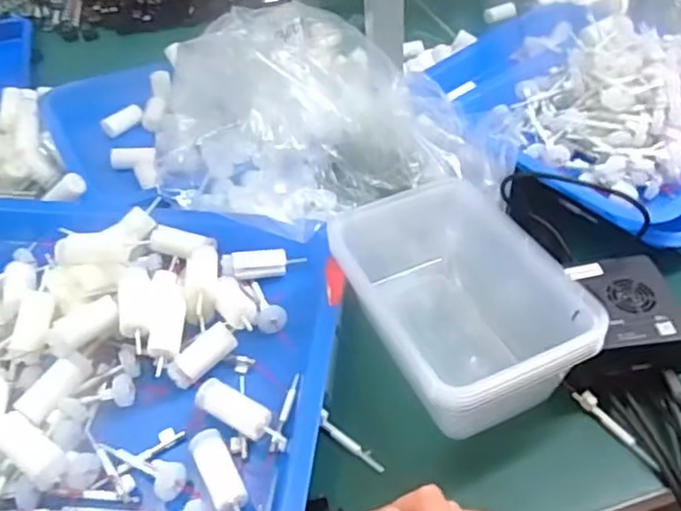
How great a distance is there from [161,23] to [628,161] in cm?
65.0

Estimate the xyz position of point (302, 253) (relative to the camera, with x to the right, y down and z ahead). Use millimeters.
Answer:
(-31, -3, 510)

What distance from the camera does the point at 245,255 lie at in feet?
1.617

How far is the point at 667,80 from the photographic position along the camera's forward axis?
1.712ft

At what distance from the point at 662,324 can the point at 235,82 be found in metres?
0.385

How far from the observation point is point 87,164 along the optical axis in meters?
0.586

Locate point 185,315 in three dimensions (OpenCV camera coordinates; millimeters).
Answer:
(-110, 41, 452)

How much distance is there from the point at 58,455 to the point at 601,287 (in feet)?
1.175

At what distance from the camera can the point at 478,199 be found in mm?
463

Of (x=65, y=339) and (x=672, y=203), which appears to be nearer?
(x=65, y=339)

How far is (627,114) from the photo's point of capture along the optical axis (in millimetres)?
527

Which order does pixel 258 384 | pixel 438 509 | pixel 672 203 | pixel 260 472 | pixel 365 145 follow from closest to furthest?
pixel 438 509 < pixel 260 472 < pixel 258 384 < pixel 672 203 < pixel 365 145

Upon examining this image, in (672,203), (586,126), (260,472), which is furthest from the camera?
(586,126)

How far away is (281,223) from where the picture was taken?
487 mm

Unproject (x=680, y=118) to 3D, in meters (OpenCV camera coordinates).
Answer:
(0.277, -0.112, 0.520)

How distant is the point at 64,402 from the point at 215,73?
303 millimetres

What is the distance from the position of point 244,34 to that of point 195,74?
60 mm

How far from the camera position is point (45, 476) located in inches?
15.03

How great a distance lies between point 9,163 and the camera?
56.6 cm

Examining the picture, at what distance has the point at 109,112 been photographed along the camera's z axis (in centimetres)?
65.7

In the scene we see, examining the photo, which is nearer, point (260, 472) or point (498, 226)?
point (260, 472)

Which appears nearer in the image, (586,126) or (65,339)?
(65,339)

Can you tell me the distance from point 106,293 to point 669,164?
0.437 meters
